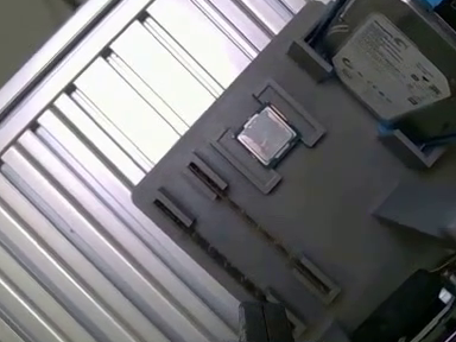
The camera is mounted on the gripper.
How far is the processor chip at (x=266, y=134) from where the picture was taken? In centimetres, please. 33.8 centimetres
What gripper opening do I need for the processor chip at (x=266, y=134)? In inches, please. 1.4 inches
